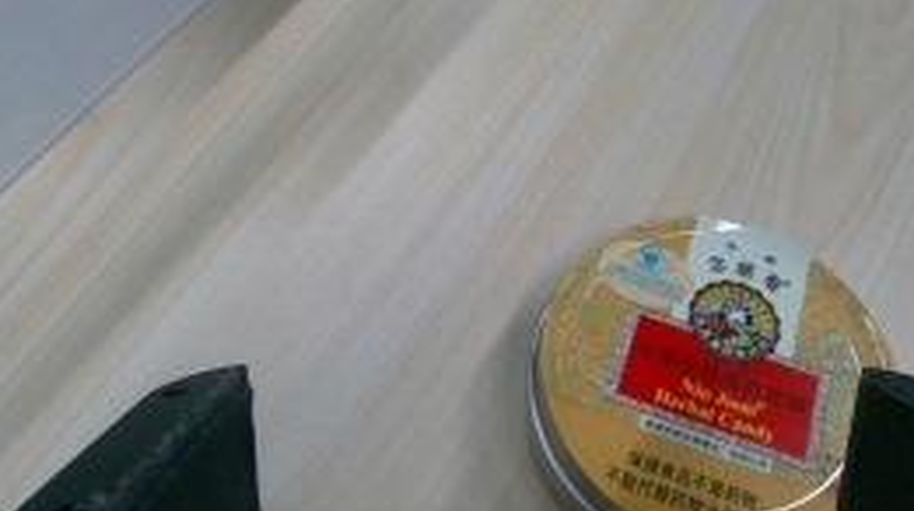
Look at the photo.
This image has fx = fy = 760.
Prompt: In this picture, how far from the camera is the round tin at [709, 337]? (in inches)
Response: 5.7in.

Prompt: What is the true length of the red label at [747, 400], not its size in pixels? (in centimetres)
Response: 3.6cm, roughly.

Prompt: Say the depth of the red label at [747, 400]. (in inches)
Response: It's about 5.5in away.

